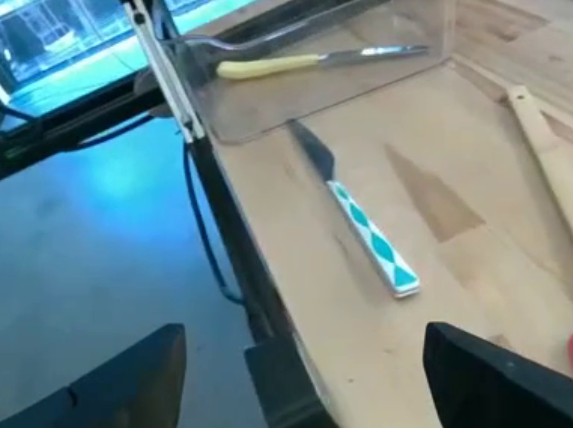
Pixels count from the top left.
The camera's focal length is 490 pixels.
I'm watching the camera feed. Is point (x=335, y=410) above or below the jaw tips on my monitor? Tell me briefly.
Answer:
In the photo, point (x=335, y=410) is below the jaw tips.
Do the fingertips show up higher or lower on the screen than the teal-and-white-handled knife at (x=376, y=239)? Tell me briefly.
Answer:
In the picture, the fingertips appear lower than the teal-and-white-handled knife at (x=376, y=239).
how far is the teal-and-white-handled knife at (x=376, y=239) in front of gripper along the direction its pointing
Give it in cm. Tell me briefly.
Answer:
Something like 19.2 cm.
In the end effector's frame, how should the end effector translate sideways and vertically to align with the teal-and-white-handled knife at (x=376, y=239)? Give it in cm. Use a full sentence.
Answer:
The gripper should go 5.8 cm to the right and 4.0 cm down.
